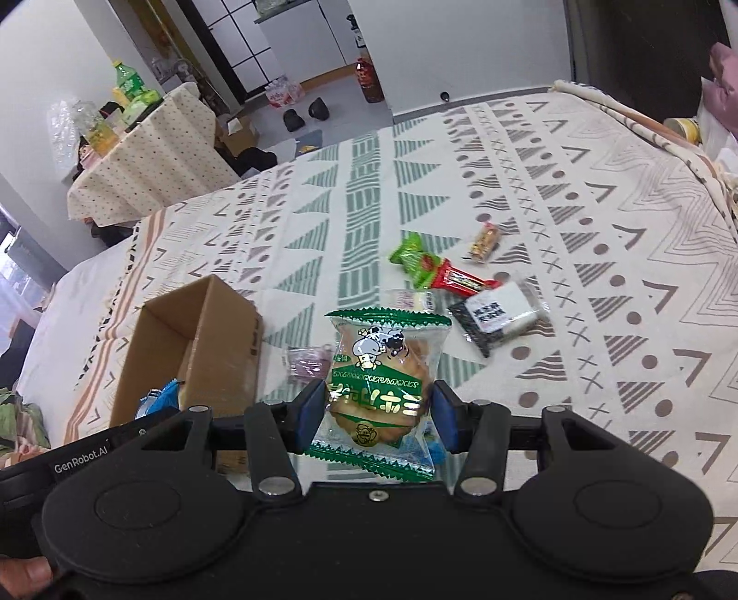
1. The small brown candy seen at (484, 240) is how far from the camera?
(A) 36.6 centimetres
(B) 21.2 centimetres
(A)
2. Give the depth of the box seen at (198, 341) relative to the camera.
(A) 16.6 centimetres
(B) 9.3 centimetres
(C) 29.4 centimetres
(C)
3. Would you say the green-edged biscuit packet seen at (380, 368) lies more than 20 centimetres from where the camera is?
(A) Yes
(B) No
(B)
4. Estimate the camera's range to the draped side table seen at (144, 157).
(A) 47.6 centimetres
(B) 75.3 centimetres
(B)
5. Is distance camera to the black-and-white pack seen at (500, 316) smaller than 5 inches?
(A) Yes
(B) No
(B)
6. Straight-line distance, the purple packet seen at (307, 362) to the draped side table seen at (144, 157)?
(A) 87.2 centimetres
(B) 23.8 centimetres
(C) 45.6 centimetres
(A)
